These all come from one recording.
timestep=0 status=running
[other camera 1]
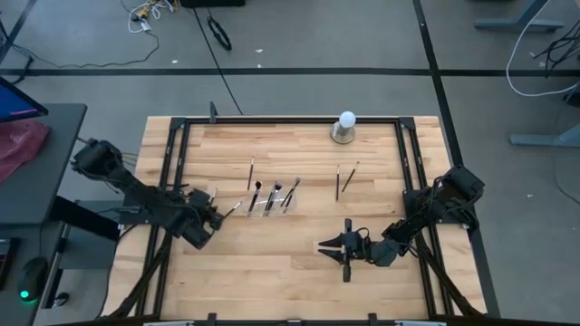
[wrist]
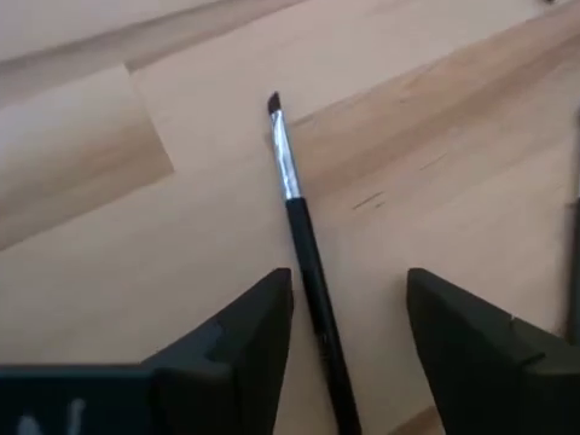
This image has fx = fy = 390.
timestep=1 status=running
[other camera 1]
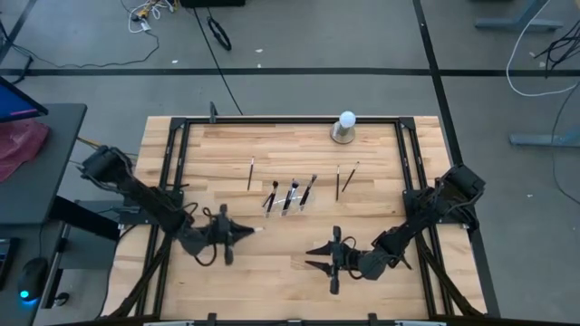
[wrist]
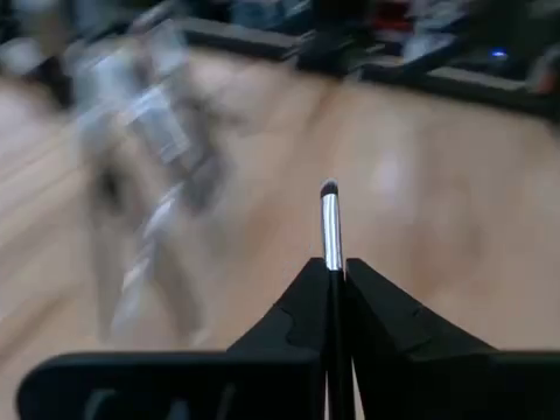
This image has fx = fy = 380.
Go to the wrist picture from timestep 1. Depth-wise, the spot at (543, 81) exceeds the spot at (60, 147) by 20.4 centimeters.
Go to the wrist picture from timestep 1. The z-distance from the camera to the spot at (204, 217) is 29.3 centimeters.
